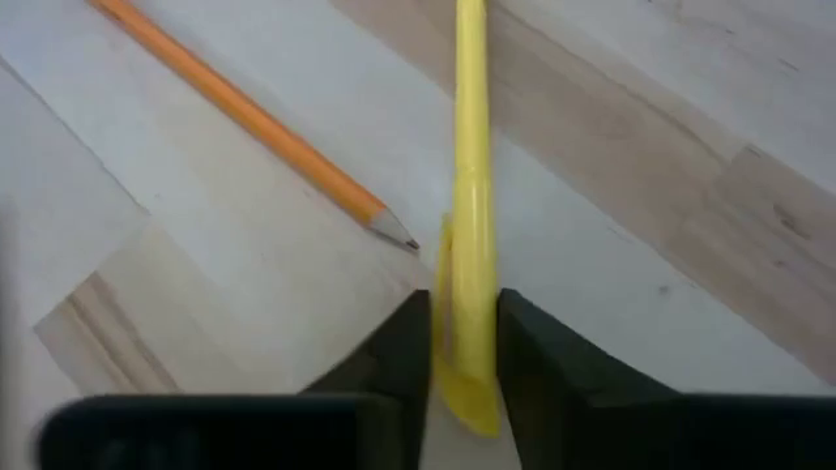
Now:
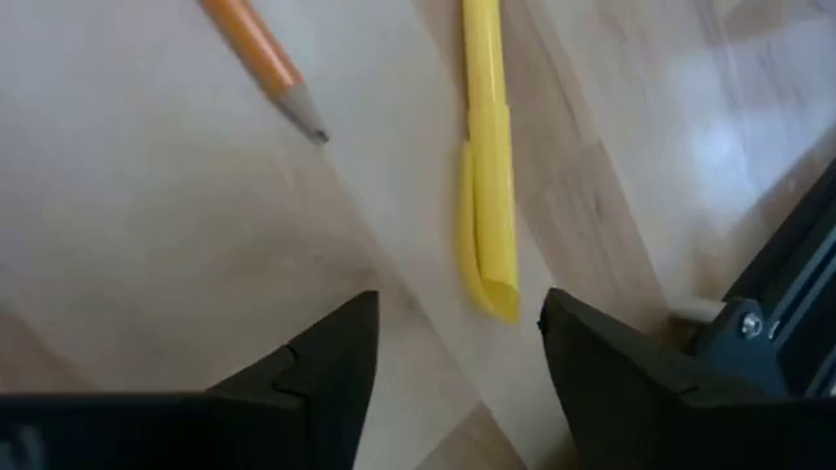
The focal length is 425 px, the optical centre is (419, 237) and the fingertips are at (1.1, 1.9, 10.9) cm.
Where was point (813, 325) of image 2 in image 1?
out of view
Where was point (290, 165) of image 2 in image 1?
[393, 274]
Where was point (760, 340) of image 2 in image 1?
out of view
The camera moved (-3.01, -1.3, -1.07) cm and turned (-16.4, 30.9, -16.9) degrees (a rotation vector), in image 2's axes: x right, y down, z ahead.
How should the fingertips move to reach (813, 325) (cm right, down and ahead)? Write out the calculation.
Same point in image 1: out of view, so can't triangulate
Estimated depth: about 19.1 cm
Right of the camera: about 17.9 cm
Down from the camera: about 4.0 cm
From the fingertips = (right, down, depth) - fingertips = (17.9, 4.0, 19.1) - (1.1, 1.9, 10.9) = (16.8, 2.1, 8.2) cm
Between the fingers? no
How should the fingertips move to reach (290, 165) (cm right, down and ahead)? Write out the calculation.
Same point in image 1: (393, 274)
Lens distortion: small
Without the rotation = (393, 274) rotated by (16.4, -30.9, 16.9) degrees = (134, 92)
Disparity in x = 134 - 290 = -156 px
Pixels from centre = 134 - 419 = -285 px
Depth = (focal length * move right - pixels from centre * move ahead) / disparity = (425 * (-3.01) - (-285) * (-1.07)) / (-156) = (-1279.25 - 304.95) / (-156) = -1584.2 / (-156) = 10.2 cm
Right of the camera = (x - centre x) * depth / focal length = (290 - 419) * 10.2 / 425 = -3.1 cm
Down from the camera = (y - centre y) * depth / focal length = (165 - 237) * 10.2 / 425 = -1.7 cm
From the fingertips = (right, down, depth) - fingertips = (-3.1, -1.7, 10.2) - (1.1, 1.9, 10.9) = (-4.2, -3.6, -0.7) cm
Between the fingers? no
